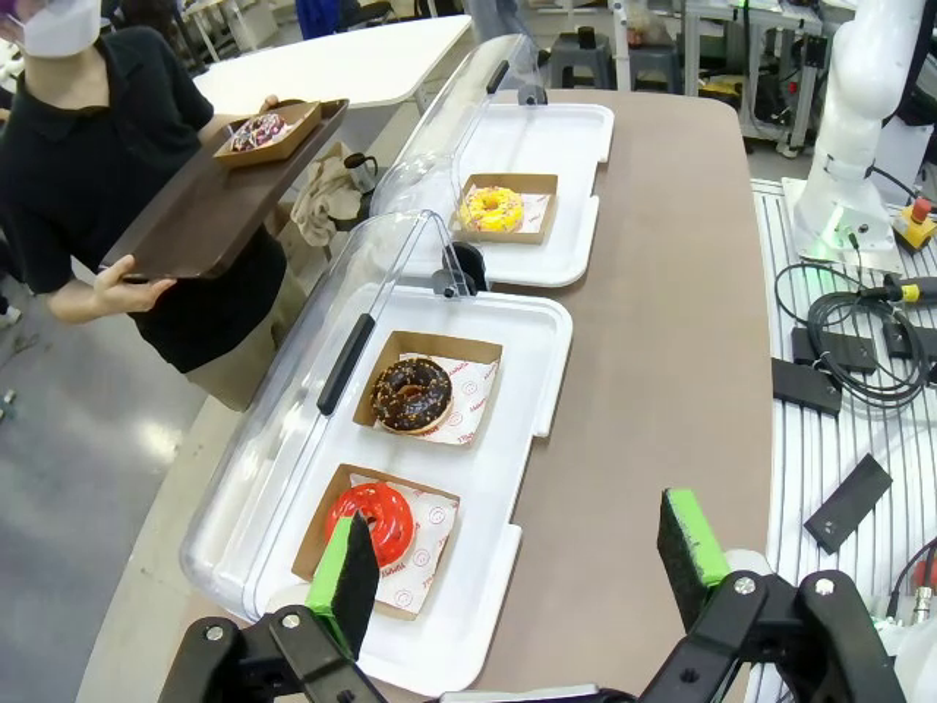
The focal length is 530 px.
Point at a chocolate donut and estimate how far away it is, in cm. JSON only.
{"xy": [412, 394], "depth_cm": 58.7}
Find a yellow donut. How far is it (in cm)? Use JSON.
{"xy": [492, 208], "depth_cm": 74.6}
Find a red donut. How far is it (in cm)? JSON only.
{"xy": [385, 508], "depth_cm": 50.5}
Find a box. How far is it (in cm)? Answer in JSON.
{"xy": [271, 153], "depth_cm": 58.7}
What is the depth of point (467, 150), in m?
0.882
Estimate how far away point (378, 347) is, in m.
0.662
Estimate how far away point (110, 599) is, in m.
1.377
